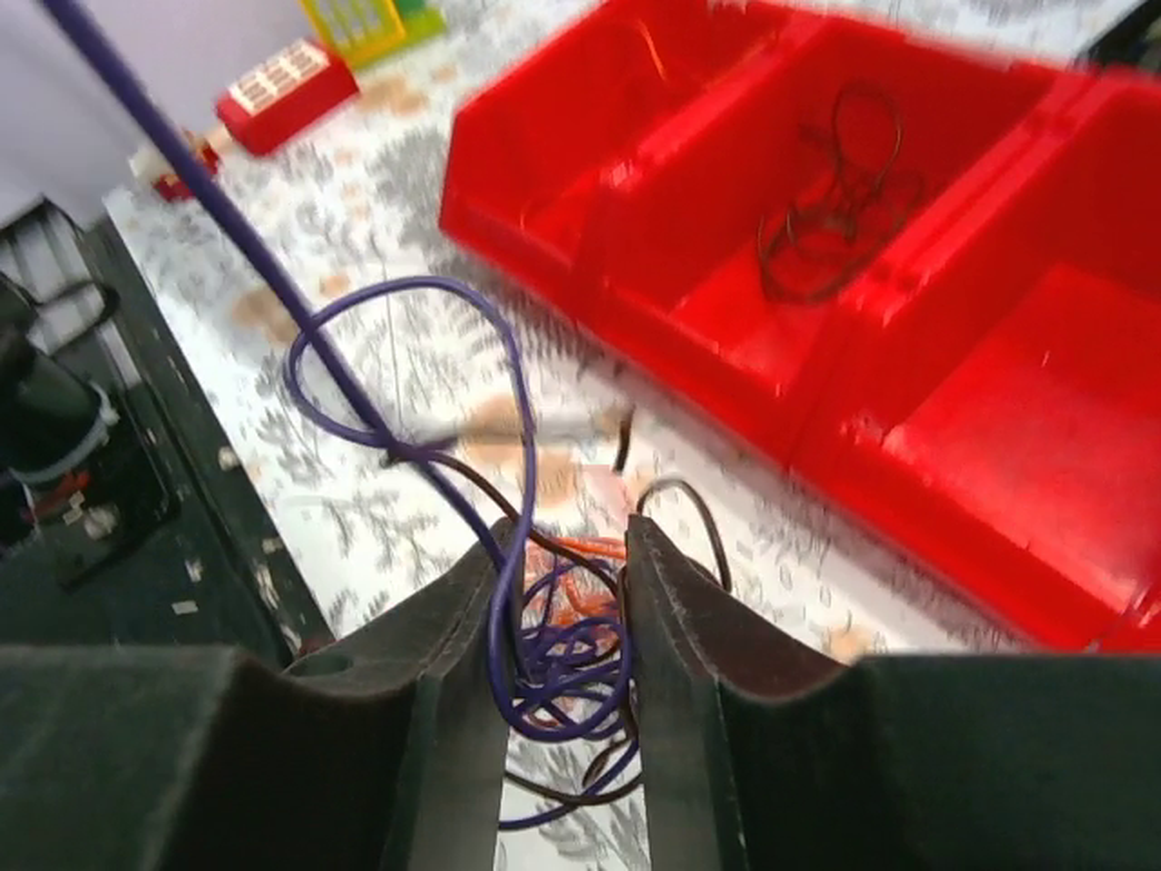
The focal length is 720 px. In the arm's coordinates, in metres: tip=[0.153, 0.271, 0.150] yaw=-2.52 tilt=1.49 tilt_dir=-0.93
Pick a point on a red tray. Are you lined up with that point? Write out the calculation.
Red tray: at (619, 171)
Going straight down, the gripper lands at: (679, 705)
Gap right in the image ≈ 0.005 m (measured parallel to the ground, though from here the point appears left of the landing spot)
Gap up in the image ≈ 0.193 m
Image right, in the arm's axes = (cos(yaw), sin(yaw)) = (cos(-2.52), sin(-2.52)) = (-0.813, -0.582)
Image up, in the arm's axes = (-sin(yaw), cos(yaw)) = (0.582, -0.813)
Move = gap right × image right + gap up × image up = 0.005 × (-0.813, -0.582) + 0.193 × (0.582, -0.813) = (0.108, -0.160) m
Goal = tip + move = (0.153, 0.271) + (0.108, -0.160) = (0.261, 0.111) m
Length of the move = √(0.108² + (-0.160)²) = 0.193 m
Lined up (within 0.02 m)? 0.193 ≥ 0.02, so no
